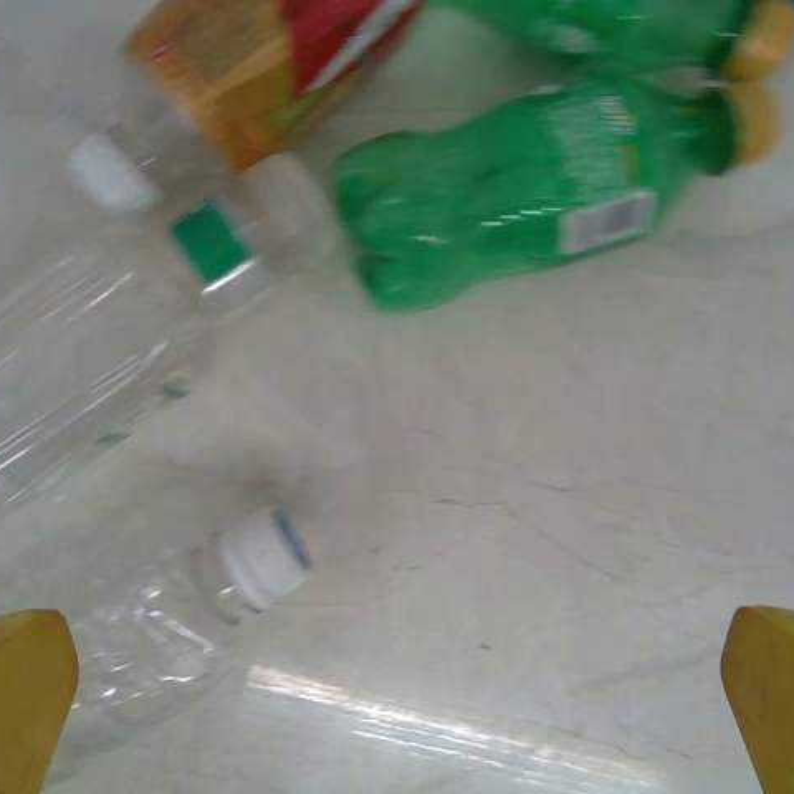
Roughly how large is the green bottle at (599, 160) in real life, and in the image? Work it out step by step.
Real size ≈ 15.8 cm
Opposite edges: (353, 239), (774, 105)
Size in pixels = sqrt((774 - 353)^2 + (239 - 105)^2) = 442 px
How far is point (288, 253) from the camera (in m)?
0.219
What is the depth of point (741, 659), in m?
0.090
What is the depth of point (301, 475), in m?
0.261
